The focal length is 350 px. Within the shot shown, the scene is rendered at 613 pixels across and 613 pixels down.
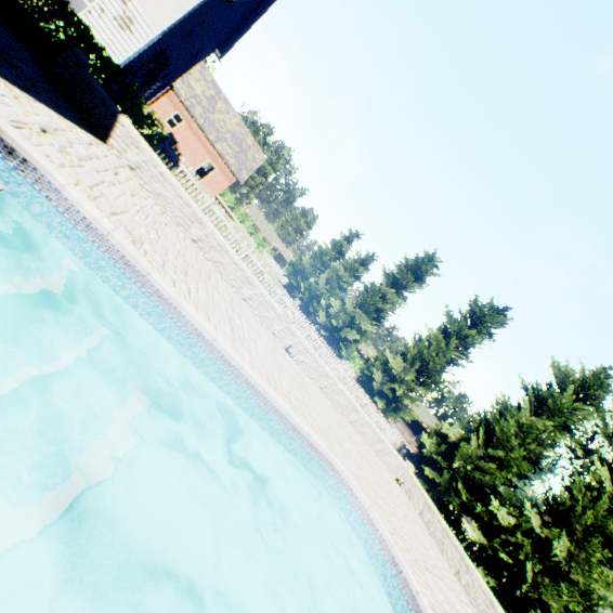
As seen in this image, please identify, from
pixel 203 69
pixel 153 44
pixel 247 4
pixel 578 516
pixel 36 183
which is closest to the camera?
pixel 36 183

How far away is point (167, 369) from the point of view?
6.54 meters

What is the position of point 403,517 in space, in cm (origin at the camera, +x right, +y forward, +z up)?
(333, 1203, -725)

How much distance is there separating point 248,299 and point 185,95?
101 ft

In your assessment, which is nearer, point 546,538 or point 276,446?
point 276,446

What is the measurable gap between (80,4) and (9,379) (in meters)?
27.7

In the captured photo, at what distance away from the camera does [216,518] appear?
742cm

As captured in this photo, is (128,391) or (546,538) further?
(546,538)

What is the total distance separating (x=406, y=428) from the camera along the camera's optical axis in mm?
49005

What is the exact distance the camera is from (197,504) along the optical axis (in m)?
7.19

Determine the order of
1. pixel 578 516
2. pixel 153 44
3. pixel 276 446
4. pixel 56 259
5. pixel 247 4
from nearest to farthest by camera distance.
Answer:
pixel 56 259
pixel 276 446
pixel 578 516
pixel 153 44
pixel 247 4

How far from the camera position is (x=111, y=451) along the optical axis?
6073mm

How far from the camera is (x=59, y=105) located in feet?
24.5

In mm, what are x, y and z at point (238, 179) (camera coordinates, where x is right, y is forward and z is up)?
(-7184, 36442, 13452)

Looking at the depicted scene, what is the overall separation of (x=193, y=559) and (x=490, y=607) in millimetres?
12055

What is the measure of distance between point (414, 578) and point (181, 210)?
10995 millimetres

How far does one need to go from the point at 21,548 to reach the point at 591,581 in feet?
55.5

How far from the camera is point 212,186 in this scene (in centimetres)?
3626

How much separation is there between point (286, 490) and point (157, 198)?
857 centimetres

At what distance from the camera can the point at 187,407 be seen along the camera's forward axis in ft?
22.9

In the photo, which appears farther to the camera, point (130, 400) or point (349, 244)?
point (349, 244)

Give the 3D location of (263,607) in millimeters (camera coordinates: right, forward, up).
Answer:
(-859, 6959, -5997)

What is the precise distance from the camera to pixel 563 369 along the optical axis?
18525 millimetres
